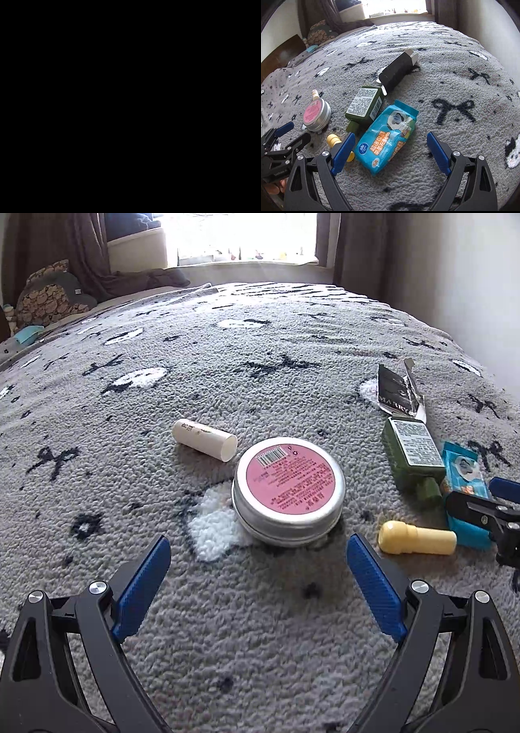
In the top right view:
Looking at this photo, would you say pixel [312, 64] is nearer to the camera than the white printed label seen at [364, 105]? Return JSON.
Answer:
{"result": false}
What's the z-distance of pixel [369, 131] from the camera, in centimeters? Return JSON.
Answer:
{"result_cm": 12}
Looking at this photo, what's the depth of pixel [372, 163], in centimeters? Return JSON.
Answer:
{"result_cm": 10}
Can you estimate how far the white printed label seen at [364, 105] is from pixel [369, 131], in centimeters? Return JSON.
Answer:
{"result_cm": 4}
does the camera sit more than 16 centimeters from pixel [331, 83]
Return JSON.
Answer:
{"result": true}
